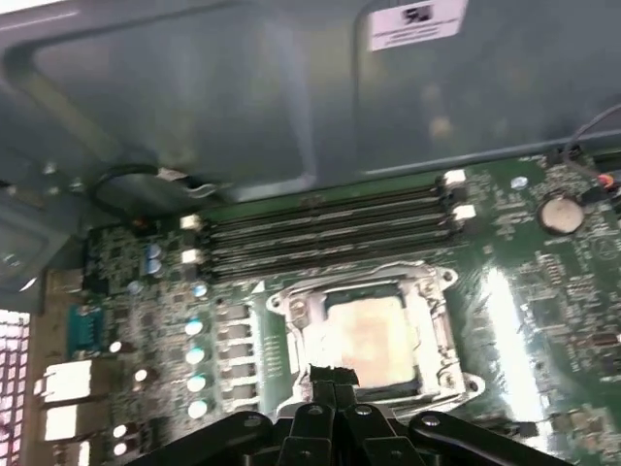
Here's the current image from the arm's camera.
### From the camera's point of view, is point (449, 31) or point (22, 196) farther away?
The farther one is point (22, 196).

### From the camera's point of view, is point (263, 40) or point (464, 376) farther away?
The farther one is point (464, 376).

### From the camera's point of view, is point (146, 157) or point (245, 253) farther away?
The farther one is point (245, 253).

